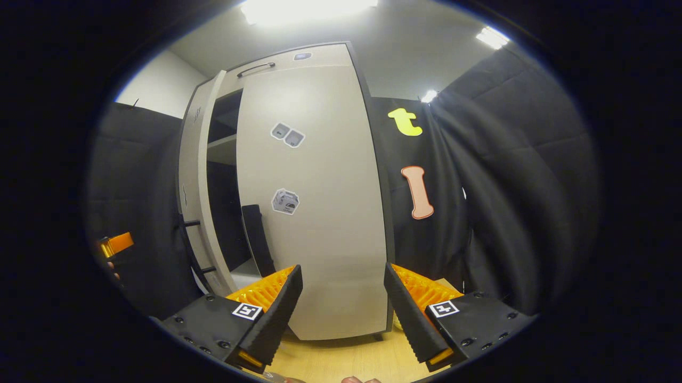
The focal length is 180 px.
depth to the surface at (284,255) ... 299 millimeters
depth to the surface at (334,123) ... 288 millimeters
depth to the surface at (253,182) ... 294 millimeters
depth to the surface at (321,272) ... 300 millimeters
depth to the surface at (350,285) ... 301 millimeters
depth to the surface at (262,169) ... 293 millimeters
